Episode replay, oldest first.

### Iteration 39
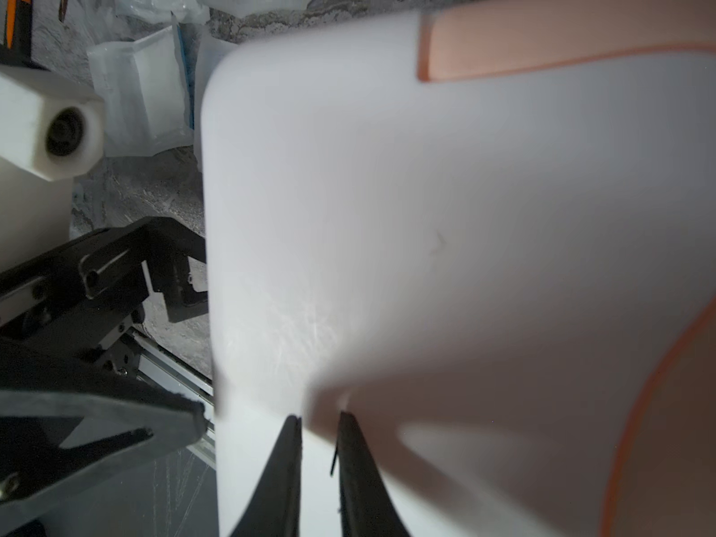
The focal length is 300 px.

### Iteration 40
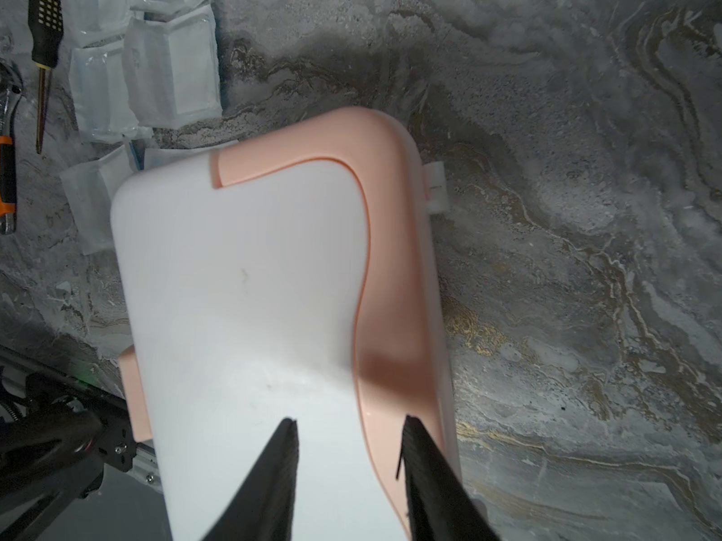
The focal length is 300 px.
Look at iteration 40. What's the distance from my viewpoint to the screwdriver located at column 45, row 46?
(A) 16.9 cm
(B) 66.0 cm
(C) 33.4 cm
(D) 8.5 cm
C
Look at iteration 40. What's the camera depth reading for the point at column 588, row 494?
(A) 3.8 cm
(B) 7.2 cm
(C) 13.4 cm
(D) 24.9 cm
D

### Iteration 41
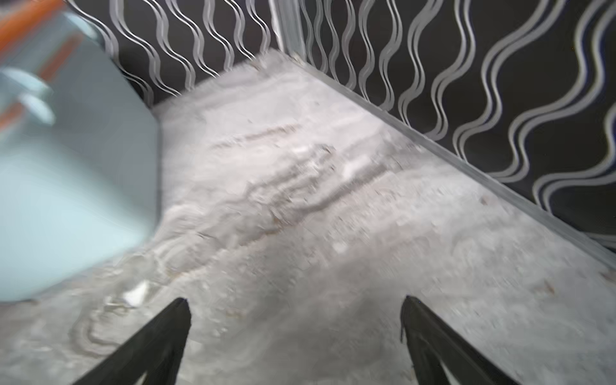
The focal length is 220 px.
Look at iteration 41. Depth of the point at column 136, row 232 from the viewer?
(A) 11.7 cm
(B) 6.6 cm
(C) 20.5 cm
C
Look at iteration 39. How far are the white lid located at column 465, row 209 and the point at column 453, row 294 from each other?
2.0 cm
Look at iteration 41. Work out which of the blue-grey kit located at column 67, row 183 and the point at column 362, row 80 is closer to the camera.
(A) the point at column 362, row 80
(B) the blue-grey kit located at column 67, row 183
B
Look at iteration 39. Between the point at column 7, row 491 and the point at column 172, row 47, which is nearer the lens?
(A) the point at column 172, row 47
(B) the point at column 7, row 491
B
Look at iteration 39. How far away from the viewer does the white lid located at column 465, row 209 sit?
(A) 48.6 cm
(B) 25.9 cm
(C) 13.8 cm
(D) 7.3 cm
D
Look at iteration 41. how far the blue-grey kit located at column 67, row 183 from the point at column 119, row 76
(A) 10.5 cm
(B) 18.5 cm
B
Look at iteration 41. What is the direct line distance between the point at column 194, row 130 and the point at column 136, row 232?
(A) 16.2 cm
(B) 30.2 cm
A
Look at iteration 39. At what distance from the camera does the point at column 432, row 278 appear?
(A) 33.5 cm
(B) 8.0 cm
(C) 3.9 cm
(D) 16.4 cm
B
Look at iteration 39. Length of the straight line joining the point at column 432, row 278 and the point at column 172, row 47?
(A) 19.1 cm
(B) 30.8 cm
B
